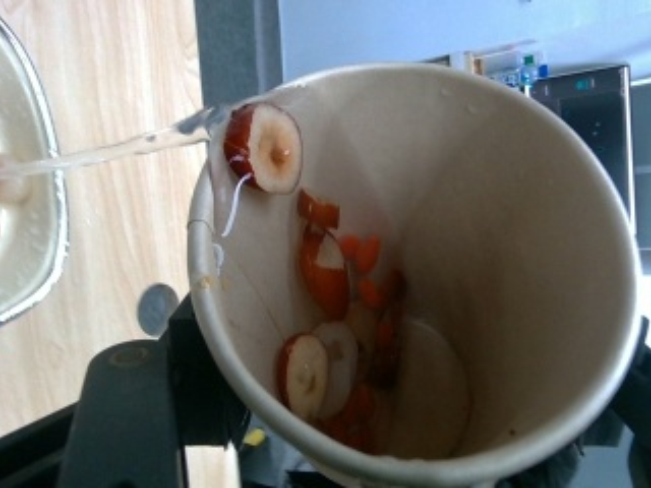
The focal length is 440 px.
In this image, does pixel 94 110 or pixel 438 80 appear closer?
pixel 438 80

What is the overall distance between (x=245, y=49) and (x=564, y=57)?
3.409 feet

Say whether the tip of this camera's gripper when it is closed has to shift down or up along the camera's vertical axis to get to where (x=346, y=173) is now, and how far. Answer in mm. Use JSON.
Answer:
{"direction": "up", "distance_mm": 26}

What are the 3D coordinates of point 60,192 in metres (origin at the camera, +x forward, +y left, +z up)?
(0.213, 0.124, 0.024)

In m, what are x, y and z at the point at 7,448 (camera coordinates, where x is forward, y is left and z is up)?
(0.067, 0.046, -0.030)

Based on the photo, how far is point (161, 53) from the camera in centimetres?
43.7

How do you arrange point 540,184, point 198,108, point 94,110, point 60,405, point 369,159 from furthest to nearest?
point 198,108 > point 94,110 > point 60,405 > point 369,159 > point 540,184

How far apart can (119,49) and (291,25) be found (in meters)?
1.313

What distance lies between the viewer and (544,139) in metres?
0.093

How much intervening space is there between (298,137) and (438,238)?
6.1 centimetres

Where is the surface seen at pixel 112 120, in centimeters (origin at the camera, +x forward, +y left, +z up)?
(38.6, 18.1, 10.5)

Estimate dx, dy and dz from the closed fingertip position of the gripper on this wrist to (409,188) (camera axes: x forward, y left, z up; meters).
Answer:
(0.023, -0.011, 0.024)

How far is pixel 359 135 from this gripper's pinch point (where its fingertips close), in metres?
0.037

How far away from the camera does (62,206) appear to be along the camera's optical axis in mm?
213

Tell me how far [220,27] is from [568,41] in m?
1.055

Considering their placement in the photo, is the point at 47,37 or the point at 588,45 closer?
the point at 47,37

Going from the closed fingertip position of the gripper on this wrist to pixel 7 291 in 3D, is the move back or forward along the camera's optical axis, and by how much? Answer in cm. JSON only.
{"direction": "forward", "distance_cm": 8.6}

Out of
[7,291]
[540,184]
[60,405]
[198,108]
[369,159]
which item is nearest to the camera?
[540,184]

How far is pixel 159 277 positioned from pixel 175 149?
0.129 m

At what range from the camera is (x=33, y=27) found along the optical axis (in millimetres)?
332

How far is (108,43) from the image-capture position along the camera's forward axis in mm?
385

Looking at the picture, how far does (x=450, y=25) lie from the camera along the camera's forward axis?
1.296 metres

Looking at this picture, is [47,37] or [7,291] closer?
[7,291]

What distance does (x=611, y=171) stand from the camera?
144.7 centimetres

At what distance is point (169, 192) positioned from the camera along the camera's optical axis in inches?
17.29

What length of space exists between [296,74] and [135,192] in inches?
51.16

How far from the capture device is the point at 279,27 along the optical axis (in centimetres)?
158.3
